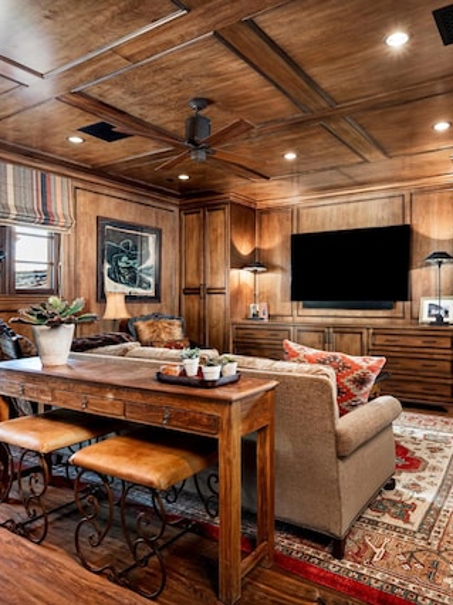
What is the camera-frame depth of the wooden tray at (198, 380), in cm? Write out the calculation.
Opposite edges: (155, 378), (239, 380)
Real size parallel to the image plane ≈ 36.9 cm
Size in pixels = √((239 - 155)² + (380 - 378)²) = 84 px
Focal length ≈ 440 px
Distance = focal length × real size / size in pixels = 440 × 36.9 / 84 = 193.3 cm
